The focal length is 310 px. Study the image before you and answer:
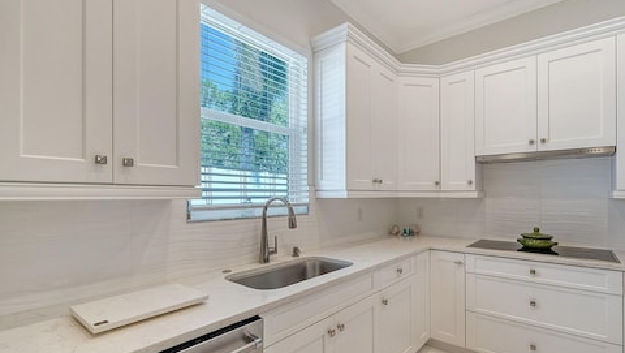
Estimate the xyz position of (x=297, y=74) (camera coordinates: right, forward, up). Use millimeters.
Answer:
(-93, 2419, 761)

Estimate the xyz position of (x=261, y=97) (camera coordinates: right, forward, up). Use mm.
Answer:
(-328, 2181, 529)

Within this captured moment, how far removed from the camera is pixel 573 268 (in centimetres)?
184

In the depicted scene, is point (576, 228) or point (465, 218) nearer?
point (576, 228)

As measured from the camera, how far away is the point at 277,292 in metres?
1.38

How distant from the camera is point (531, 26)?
262 cm

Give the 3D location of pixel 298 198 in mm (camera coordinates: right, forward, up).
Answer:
(-86, 2353, -173)

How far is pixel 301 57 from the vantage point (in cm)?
243

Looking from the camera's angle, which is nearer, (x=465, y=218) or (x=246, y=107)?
(x=246, y=107)

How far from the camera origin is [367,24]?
306cm

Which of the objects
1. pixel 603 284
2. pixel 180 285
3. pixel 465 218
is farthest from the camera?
pixel 465 218

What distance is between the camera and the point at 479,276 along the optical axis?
7.32ft

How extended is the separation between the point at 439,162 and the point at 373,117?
82 centimetres

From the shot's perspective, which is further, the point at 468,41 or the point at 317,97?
the point at 468,41

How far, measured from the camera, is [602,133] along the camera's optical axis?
6.51 feet

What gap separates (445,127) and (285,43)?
158cm

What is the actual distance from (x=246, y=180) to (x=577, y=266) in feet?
7.41

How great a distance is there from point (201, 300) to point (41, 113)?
2.63 ft

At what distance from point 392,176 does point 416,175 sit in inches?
10.8

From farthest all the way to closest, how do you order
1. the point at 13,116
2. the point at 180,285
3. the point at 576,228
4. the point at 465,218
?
1. the point at 465,218
2. the point at 576,228
3. the point at 180,285
4. the point at 13,116

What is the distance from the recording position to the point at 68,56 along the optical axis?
1.12 m

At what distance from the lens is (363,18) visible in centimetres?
300

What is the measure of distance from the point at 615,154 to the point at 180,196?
109 inches
